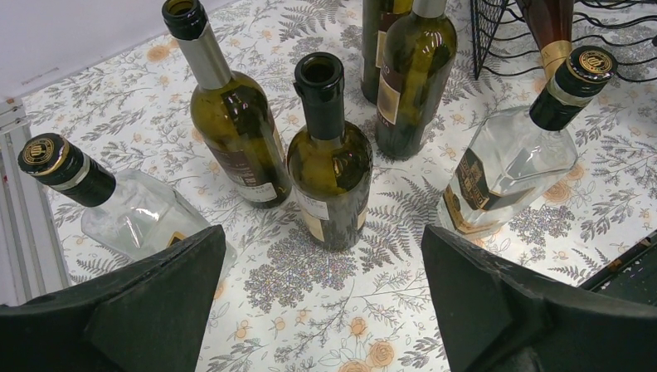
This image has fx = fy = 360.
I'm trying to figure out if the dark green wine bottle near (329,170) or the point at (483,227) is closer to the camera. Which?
dark green wine bottle near (329,170)
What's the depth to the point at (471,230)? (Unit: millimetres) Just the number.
403
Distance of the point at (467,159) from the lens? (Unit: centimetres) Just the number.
34.5
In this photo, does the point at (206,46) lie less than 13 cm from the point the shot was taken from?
No
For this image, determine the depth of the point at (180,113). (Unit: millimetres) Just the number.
571
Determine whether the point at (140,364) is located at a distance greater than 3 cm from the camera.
Yes
